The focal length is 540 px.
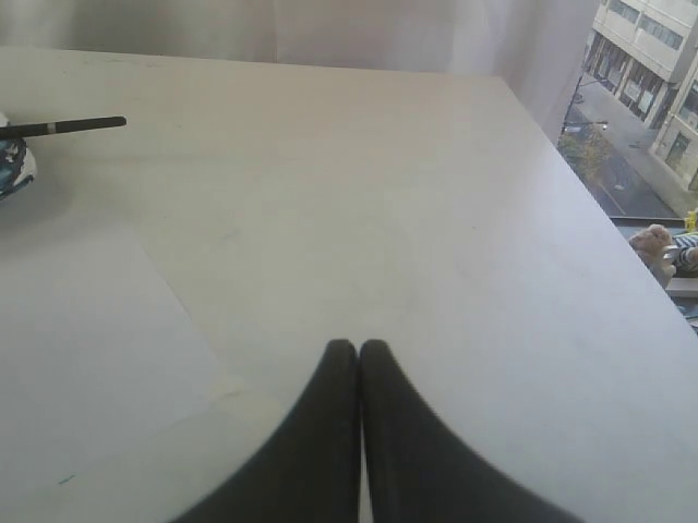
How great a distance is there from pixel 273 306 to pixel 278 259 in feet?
0.157

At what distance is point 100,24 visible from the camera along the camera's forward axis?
728mm

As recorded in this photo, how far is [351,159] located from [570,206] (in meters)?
0.201

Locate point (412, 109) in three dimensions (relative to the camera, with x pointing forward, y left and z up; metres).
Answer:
(0.616, -0.075, 0.148)

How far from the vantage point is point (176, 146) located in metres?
0.499

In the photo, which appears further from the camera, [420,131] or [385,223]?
[420,131]

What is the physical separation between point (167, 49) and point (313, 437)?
778 mm

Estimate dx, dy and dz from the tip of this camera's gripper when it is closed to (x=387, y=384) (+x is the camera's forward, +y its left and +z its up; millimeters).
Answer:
(-25, -6, 8)

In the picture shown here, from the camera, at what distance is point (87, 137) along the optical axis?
0.498 meters

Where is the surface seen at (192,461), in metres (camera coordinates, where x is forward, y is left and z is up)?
(0.255, 0.073, -0.105)

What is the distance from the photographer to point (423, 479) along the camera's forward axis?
0.067m

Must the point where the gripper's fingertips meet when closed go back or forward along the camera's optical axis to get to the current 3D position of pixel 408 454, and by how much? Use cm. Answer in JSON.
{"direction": "back", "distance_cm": 4.7}

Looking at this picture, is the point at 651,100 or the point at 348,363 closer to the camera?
the point at 348,363

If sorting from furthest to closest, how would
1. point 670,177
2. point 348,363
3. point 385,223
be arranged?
point 670,177 → point 385,223 → point 348,363

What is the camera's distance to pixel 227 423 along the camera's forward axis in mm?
272

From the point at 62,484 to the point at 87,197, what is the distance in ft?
0.795

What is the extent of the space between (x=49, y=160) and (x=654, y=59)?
2.863m

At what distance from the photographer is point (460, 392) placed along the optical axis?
299 millimetres

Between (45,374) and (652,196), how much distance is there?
2.104 m

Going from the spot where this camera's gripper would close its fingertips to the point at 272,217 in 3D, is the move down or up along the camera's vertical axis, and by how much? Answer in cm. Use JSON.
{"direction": "up", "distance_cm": 5.1}

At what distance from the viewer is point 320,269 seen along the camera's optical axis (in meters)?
0.375

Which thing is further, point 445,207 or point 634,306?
point 445,207

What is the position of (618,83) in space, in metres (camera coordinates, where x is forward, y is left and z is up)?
(2.794, -1.399, 0.803)

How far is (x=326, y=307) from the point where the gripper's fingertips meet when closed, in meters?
0.225

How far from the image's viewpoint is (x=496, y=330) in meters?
0.340

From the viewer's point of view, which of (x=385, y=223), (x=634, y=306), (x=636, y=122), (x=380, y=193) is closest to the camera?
(x=634, y=306)

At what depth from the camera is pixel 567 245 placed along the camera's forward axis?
423 millimetres
